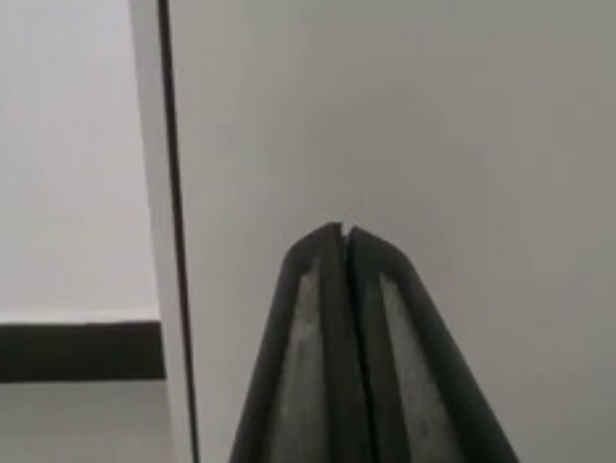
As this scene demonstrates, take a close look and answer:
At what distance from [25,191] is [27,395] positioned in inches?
7.57

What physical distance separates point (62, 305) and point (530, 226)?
17.67 inches

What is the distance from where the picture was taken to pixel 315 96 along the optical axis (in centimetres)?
28.4

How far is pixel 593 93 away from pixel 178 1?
14.1 cm

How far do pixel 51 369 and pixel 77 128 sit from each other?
0.23 m

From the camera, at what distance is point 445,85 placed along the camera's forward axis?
0.29 metres

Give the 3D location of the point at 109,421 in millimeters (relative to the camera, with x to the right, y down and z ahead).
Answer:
(-162, 155, 691)

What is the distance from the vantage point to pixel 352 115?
0.29 m

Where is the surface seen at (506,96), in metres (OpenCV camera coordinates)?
(0.065, -0.044, 0.294)

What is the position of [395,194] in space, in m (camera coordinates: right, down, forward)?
(0.031, -0.013, 0.313)

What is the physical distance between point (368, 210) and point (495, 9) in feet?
0.27

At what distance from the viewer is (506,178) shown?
31.6 cm

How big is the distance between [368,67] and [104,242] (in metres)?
0.41

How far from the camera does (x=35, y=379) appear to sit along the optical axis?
28.06 inches

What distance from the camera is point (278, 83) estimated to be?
0.912 feet

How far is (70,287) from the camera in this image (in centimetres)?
66.9

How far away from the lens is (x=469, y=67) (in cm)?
28.5

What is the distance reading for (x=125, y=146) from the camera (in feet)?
1.95
